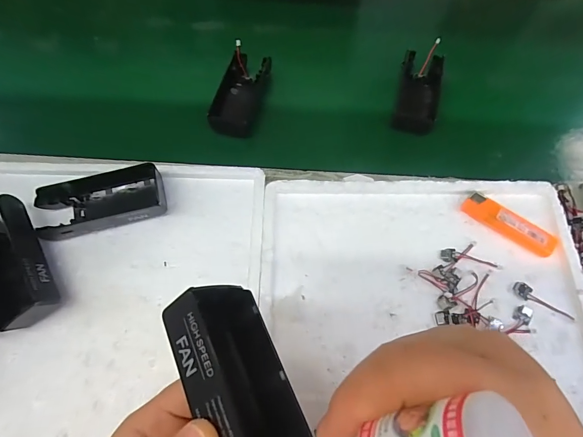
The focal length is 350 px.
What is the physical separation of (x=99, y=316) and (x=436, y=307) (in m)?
0.280

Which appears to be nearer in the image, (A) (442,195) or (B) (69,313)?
(B) (69,313)

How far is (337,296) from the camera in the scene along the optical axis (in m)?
0.298

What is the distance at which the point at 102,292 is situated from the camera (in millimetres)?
293

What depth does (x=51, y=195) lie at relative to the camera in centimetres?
31.2

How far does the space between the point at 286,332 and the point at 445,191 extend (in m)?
0.196

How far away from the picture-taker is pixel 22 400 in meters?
0.261

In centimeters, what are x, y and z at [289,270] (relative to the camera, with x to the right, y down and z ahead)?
(-0.2, 4.5, 30.4)

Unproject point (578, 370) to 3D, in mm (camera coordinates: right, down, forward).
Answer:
(225, 119, 272)

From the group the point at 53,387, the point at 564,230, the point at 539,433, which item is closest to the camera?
the point at 539,433

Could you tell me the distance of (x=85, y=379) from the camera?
0.271 m

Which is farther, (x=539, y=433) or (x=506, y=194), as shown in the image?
(x=506, y=194)

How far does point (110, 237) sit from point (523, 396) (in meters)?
0.313

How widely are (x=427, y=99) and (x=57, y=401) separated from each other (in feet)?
1.493

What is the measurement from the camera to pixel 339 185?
13.01 inches

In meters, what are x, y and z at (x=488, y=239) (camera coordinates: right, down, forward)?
(0.176, 0.019, 0.310)

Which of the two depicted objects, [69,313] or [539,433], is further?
[69,313]

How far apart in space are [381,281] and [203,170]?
198 mm

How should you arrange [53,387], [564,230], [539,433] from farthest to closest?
[564,230] > [53,387] > [539,433]

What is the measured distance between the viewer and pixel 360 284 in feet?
0.989

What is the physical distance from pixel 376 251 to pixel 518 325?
12.8cm

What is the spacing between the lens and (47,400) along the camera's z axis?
263 millimetres

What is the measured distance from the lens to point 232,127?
14.98 inches
